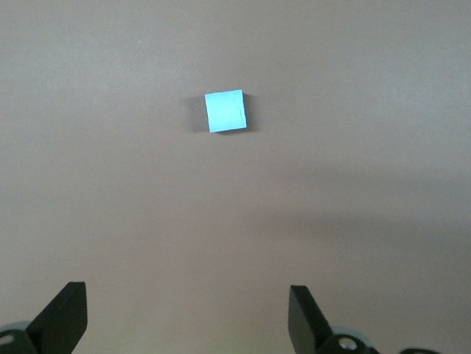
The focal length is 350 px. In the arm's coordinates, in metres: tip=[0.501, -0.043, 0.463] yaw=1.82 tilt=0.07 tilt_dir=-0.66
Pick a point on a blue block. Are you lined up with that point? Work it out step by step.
Blue block: at (226, 106)
Spot straight below the gripper: (218, 175)
Error right in the image ≈ 0.016 m
Error up in the image ≈ 0.119 m
Image right, in the arm's axes = (cos(yaw), sin(yaw)) = (cos(1.82), sin(1.82)) = (-0.247, 0.969)
Image up, in the arm's axes = (-sin(yaw), cos(yaw)) = (-0.969, -0.247)
Move = error right × image right + error up × image up = 0.016 × (-0.247, 0.969) + 0.119 × (-0.969, -0.247) = (-0.119, -0.014) m
Goal = tip + move = (0.501, -0.043) + (-0.119, -0.014) = (0.382, -0.057) m
Length of the move = √((-0.119)² + (-0.014)²) = 0.120 m
Lined up (within 0.02 m)? 0.120 ≥ 0.02, so no
